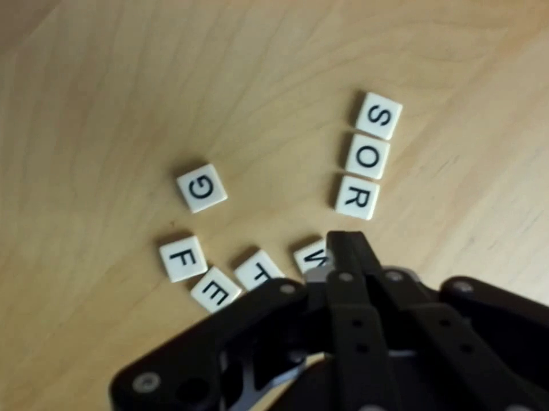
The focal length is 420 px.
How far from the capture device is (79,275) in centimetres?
20.2

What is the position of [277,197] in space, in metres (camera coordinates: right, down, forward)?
(0.001, -0.004, 0.207)

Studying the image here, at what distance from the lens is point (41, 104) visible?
19.4 cm

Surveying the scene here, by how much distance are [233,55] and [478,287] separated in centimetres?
14.6

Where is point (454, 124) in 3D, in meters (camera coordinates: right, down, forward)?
(0.090, -0.040, 0.211)

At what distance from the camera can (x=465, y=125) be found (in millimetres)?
211

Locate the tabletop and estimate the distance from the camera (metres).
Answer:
(75, 115), 0.196 metres

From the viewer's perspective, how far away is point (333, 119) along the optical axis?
20.5 cm

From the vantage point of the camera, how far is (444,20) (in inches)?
8.10

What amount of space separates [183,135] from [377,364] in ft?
0.488

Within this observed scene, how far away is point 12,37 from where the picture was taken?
19.1cm

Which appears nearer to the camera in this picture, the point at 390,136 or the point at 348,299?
the point at 348,299

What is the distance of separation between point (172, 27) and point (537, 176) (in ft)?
0.642

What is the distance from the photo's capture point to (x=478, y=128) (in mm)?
212

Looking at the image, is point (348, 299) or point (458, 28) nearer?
point (348, 299)

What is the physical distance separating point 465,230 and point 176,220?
0.146 meters

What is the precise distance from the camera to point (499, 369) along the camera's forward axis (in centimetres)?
8.0

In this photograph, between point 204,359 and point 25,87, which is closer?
point 204,359
